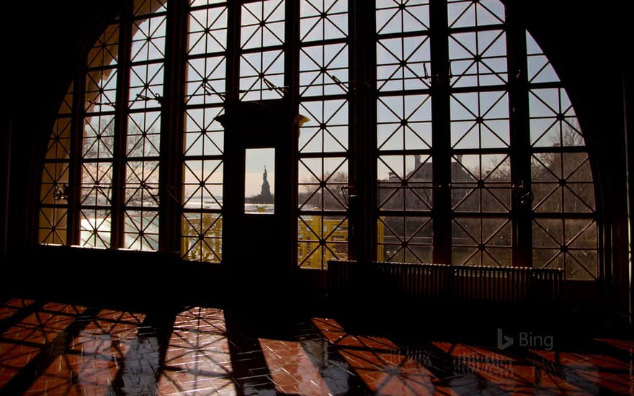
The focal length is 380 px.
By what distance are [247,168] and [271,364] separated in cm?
441

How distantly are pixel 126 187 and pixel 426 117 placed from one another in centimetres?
709

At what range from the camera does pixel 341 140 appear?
8055mm

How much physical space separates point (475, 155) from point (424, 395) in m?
4.93

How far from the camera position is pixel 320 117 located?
8.24 m

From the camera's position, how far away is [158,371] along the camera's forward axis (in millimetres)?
4445

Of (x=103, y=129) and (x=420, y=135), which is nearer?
(x=420, y=135)

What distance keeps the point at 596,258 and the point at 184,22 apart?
32.9 ft

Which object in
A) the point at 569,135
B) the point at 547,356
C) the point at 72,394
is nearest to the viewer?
the point at 72,394

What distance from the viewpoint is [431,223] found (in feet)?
24.8

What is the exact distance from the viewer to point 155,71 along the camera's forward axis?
9398 mm

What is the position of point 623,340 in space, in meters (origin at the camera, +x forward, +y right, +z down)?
(5.58, 4.45, 2.08)

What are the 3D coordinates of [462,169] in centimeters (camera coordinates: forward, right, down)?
(748, 283, -55)

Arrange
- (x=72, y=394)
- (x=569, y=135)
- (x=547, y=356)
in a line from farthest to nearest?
(x=569, y=135) → (x=547, y=356) → (x=72, y=394)

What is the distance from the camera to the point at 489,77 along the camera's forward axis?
7.48 metres

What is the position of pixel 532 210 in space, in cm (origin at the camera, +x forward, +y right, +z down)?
(709, 398, 23)

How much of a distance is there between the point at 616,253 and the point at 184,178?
867cm

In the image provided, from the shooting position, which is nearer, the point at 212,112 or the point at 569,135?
the point at 569,135

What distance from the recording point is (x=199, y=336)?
5.62 meters

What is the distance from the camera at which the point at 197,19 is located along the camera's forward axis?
30.5ft

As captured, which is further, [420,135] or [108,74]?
[108,74]

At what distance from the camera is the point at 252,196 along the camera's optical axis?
803 cm

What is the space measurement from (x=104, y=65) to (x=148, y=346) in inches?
314
